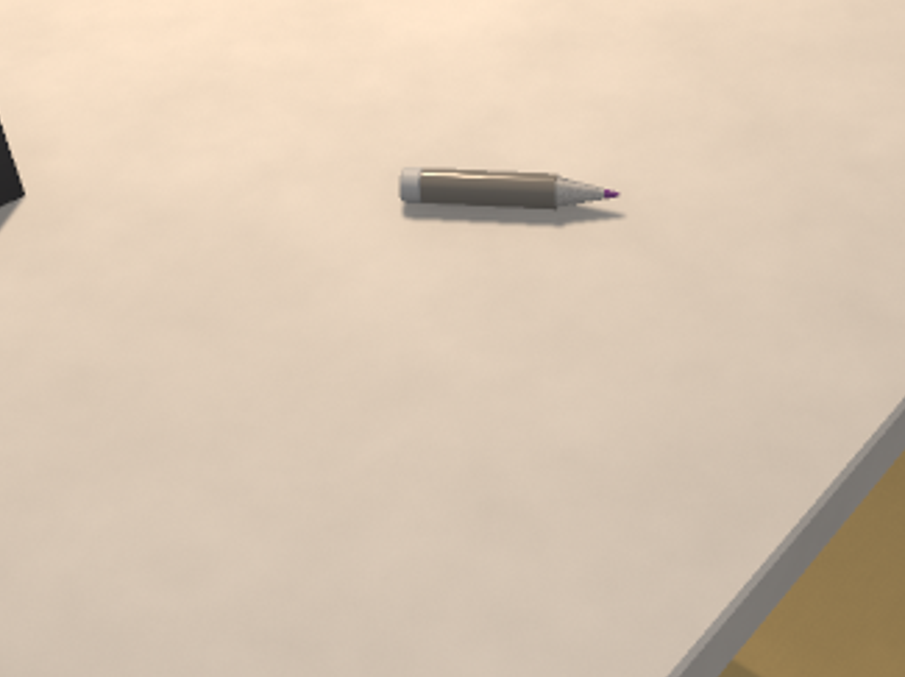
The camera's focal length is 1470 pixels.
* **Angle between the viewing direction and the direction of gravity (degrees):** 46
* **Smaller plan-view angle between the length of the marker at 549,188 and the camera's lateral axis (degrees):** 10
